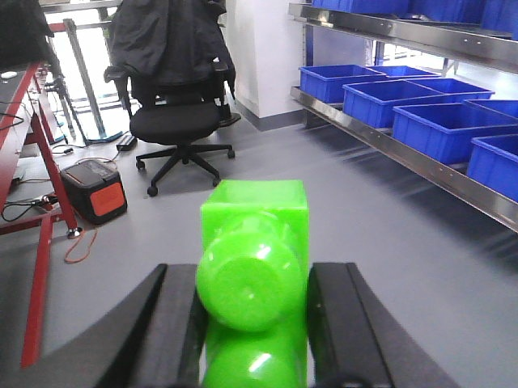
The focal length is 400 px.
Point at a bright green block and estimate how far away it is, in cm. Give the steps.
Location: (252, 268)
Edges: (197, 284), (306, 284)
Size in pixels = 306 − 197 = 109 px
True size ≈ 2.6 cm
Depth = focal length × true size / size in pixels = 400 × 2.6 / 109 = 9.5 cm
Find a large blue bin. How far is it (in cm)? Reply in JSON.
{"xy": [369, 103], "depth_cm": 207.0}
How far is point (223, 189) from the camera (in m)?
0.129
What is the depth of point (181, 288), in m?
0.099
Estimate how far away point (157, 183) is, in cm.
241.1
